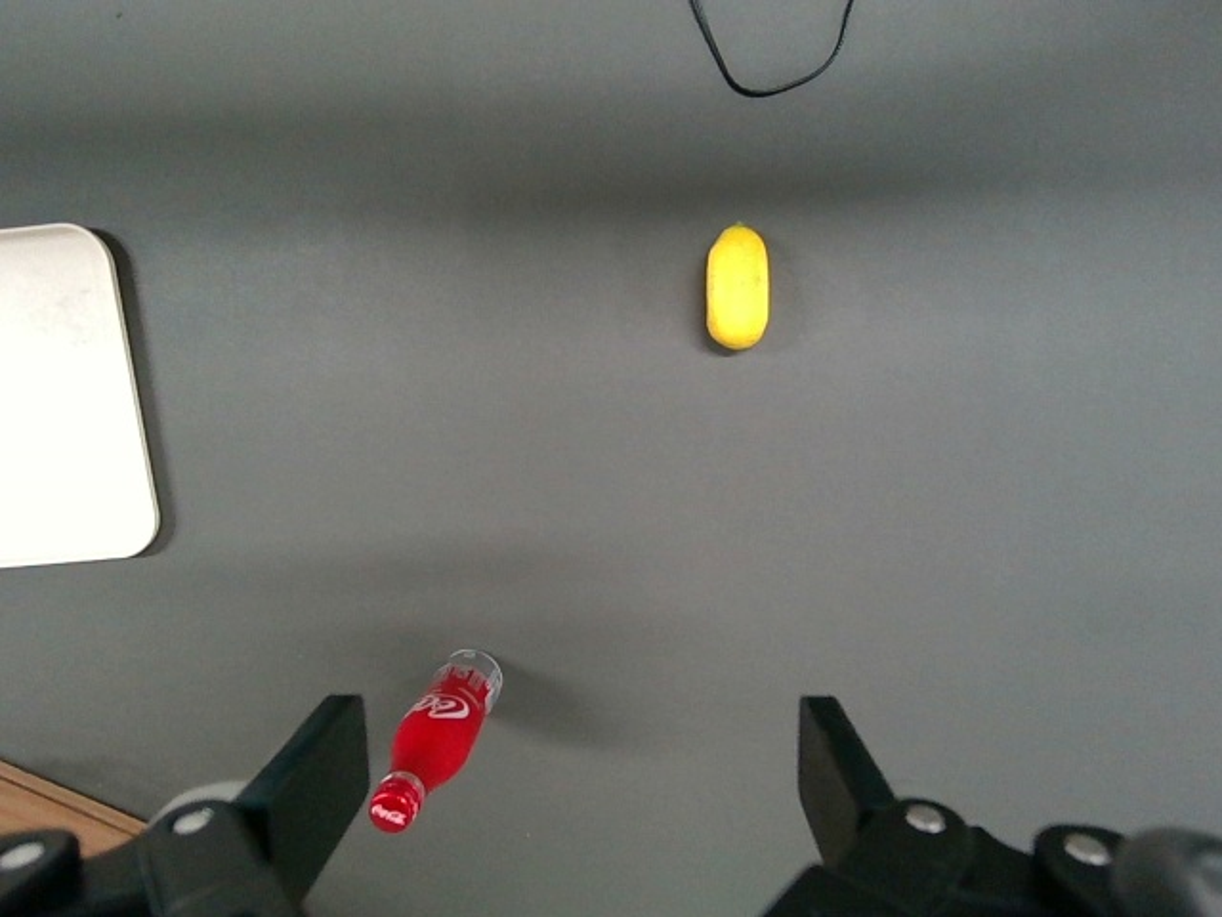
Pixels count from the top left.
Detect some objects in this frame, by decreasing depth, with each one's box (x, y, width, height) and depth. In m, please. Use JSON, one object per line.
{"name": "yellow oblong object", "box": [706, 224, 63, 126], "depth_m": 0.507}
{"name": "red soda bottle", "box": [369, 650, 133, 183], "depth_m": 0.482}

